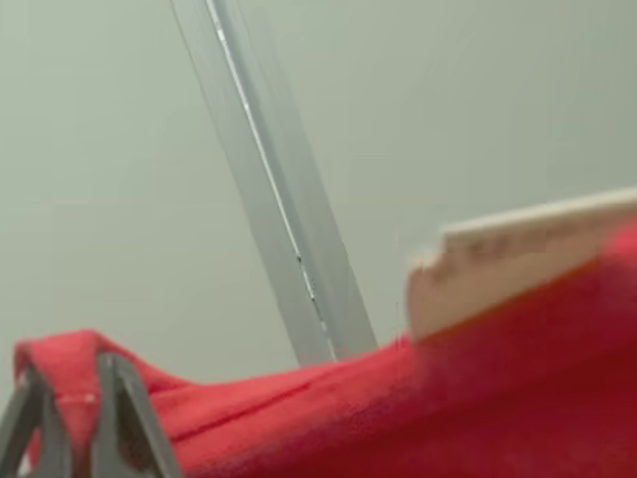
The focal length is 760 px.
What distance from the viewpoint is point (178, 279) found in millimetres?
534

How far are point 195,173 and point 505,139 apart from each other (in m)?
0.259

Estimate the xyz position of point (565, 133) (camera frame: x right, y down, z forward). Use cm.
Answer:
(18.6, -8.0, 71.1)

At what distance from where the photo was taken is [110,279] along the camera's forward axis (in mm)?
509

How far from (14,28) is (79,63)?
0.165 feet

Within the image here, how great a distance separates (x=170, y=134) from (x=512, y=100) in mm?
286

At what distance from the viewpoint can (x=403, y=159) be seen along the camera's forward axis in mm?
639

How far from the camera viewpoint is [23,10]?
0.508 m

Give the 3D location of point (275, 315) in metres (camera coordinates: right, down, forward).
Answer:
(-0.029, 0.055, 0.567)

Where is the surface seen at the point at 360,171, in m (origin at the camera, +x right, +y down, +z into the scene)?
(0.028, -0.049, 0.620)

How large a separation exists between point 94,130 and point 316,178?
0.559 feet

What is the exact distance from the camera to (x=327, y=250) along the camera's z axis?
596mm

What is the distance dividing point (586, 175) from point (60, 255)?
433 millimetres

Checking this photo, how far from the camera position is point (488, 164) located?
67.3cm

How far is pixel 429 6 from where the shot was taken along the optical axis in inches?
26.32

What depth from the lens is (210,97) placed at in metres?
0.562

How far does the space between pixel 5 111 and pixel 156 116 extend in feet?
0.352

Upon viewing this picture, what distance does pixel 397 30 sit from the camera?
65.3 cm
